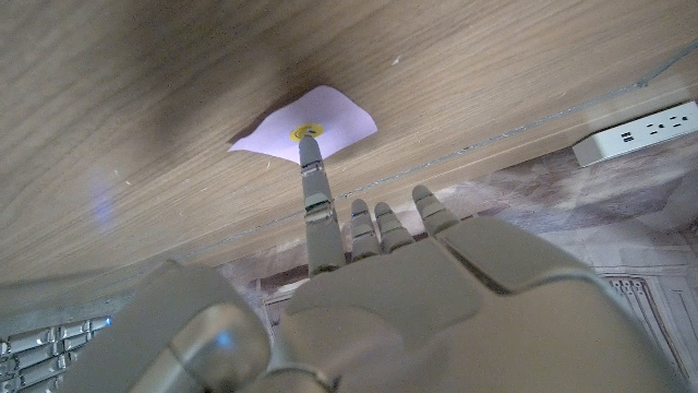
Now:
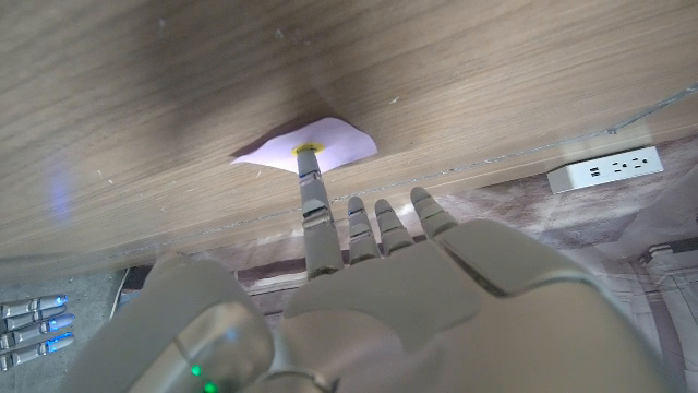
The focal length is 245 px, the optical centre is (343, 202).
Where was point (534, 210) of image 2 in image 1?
[562, 186]
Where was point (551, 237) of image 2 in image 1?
[584, 213]
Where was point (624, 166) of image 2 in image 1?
[660, 127]
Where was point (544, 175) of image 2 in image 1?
[569, 148]
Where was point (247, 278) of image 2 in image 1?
[269, 286]
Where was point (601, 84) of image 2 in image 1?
[624, 20]
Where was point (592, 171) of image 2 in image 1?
[624, 137]
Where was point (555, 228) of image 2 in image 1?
[588, 203]
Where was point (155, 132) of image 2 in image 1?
[161, 119]
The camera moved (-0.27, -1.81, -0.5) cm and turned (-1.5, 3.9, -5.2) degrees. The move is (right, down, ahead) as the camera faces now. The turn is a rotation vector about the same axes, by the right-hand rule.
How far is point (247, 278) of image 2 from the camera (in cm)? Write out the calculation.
In image 1: (269, 286)
Lens distortion: small
Corrected for the turn = (269, 286) rotated by (1.5, -3.9, 5.2) degrees = (244, 273)
Shift in y = 273 - 278 = -5 px, too small to triangulate
Depth by eye ≈ 66.5 cm
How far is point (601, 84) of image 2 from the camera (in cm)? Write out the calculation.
In image 1: (624, 20)
Lens distortion: small, but non-square pixels can throw off triangulation
Depth by eye ≈ 16.4 cm
